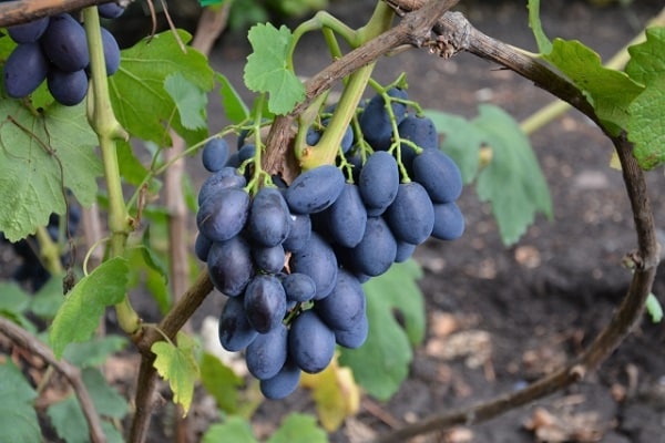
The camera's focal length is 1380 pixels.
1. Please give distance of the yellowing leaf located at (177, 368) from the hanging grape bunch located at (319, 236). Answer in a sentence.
I get 4.0 inches.
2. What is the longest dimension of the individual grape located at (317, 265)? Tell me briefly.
About 1.1 inches.
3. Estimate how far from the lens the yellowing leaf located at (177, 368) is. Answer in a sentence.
It's roughly 25.6 inches from the lens.
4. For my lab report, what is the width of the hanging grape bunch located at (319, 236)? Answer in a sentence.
I'd estimate 4.1 inches.
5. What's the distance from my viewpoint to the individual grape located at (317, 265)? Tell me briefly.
Approximately 23.3 inches.
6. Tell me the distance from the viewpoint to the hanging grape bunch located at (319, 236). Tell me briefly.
23.9 inches or so.
